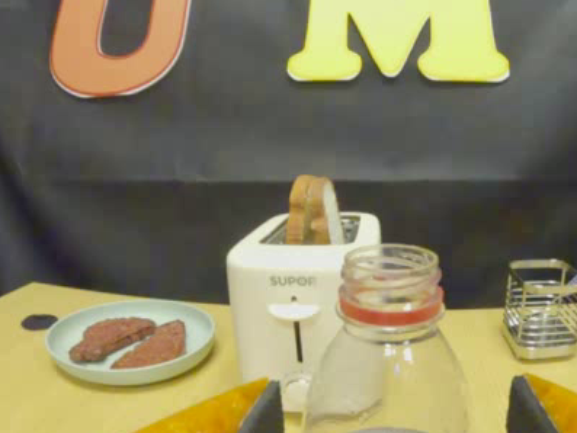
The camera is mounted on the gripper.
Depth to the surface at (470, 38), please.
63.6 cm
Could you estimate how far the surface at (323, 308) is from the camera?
34.1 cm
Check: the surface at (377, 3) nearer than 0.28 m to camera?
nope
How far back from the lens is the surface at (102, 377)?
40.9 cm
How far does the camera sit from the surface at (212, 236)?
72.1 cm
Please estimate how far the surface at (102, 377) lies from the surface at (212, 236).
34.8 cm
